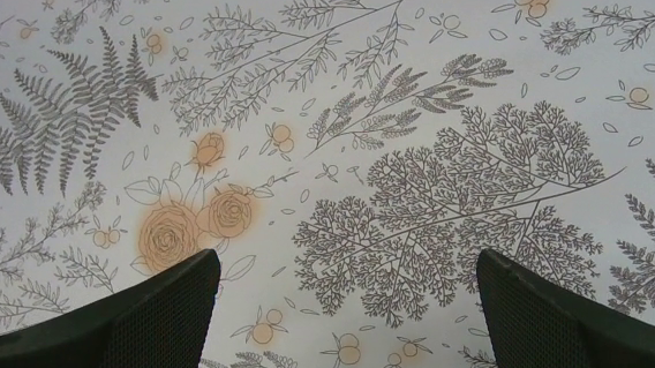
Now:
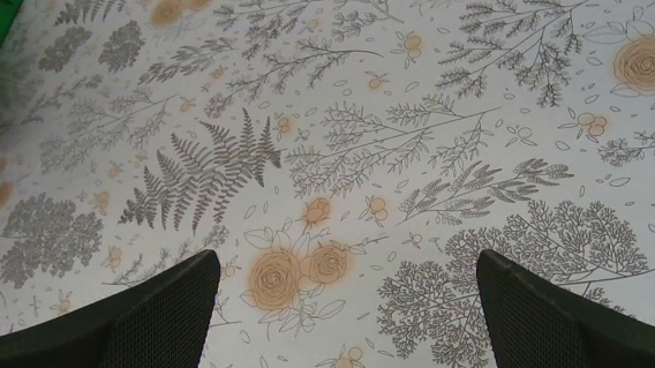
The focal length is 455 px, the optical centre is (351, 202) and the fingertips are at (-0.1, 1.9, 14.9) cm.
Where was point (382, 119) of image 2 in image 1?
[275, 23]
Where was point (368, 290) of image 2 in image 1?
[281, 239]
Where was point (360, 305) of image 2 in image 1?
[273, 258]
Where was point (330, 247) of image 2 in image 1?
[230, 193]
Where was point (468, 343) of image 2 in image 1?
[404, 288]
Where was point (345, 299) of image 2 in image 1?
[255, 254]
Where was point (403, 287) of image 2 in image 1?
[322, 231]
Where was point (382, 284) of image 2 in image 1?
[296, 230]
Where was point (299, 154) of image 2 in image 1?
[178, 79]
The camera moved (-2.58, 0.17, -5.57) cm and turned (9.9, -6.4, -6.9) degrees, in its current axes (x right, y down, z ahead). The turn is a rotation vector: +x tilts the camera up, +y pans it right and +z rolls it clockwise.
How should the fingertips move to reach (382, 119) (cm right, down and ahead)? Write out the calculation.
Same point in image 1: (275, 23)
Lens distortion: small
With the camera's turn undone = (275, 23) rotated by (-9.9, 6.4, 6.9) degrees = (345, 106)
Shift in x = 345 - 382 = -37 px
Pixels from centre = 345 - 351 = -6 px
Depth = (focal length * move right - pixels from centre * move ahead) / shift = (455 * (-2.58) - (-6) * (-5.57)) / (-37) = (-1173.9 - 33.42) / (-37) = -1207.32 / (-37) = 32.6 cm
Right of the camera = (x - centre x) * depth / focal length = (382 - 351) * 32.6 / 455 = 2.2 cm
Down from the camera = (y - centre y) * depth / focal length = (119 - 202) * 32.6 / 455 = -5.9 cm
Offset = (right, down, depth) - fingertips = (2.2, -5.9, 32.6) - (-0.1, 1.9, 14.9) = (2.3, -7.8, 17.7) cm
Would the fingertips close on that exact spot? no
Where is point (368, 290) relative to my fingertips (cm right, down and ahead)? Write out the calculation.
Same point in image 1: (281, 239)
Lens distortion: small
With the camera's turn undone = (281, 239) rotated by (-9.9, 6.4, 6.9) degrees = (322, 313)
Shift in x = 322 - 368 = -46 px
Pixels from centre = 322 - 351 = -29 px
Depth = (focal length * move right - pixels from centre * move ahead) / shift = (455 * (-2.58) - (-29) * (-5.57)) / (-46) = (-1173.9 - 161.53) / (-46) = -1335.43 / (-46) = 29.0 cm
Right of the camera = (x - centre x) * depth / focal length = (368 - 351) * 29.0 / 455 = 1.1 cm
Down from the camera = (y - centre y) * depth / focal length = (290 - 202) * 29.0 / 455 = 5.6 cm
Offset = (right, down, depth) - fingertips = (1.1, 5.6, 29.0) - (-0.1, 1.9, 14.9) = (1.2, 3.7, 14.1) cm
Would the fingertips close on that exact spot? no
